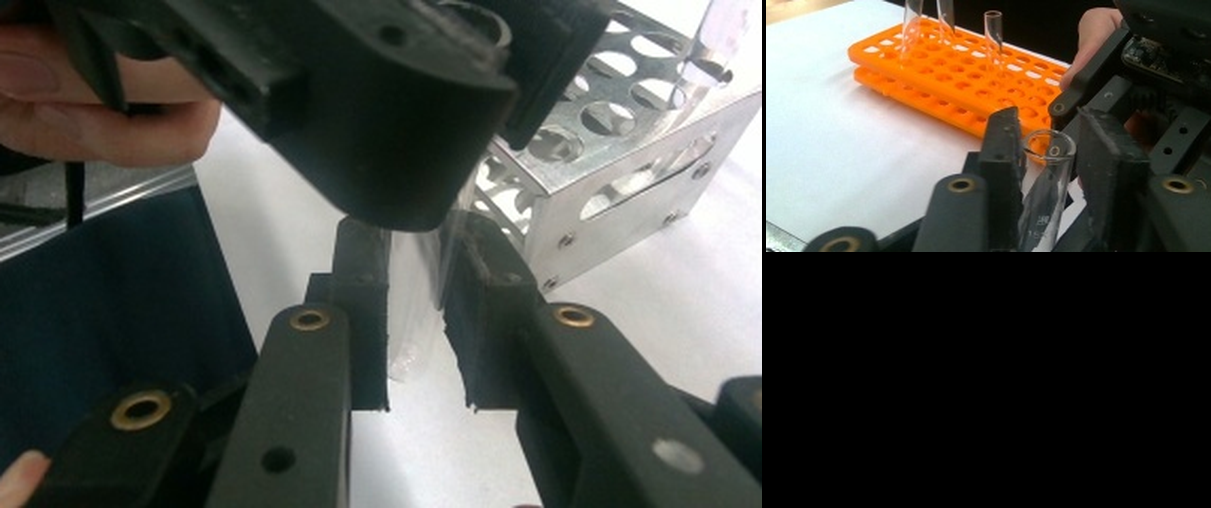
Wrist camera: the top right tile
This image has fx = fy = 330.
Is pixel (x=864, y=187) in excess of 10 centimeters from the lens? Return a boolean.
true

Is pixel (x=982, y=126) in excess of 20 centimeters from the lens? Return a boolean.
true

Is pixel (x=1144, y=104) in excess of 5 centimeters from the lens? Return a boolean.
true

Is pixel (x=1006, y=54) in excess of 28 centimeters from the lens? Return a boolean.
true

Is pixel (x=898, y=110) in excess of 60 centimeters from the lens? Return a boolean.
false

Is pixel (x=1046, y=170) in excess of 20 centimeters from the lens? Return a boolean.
false

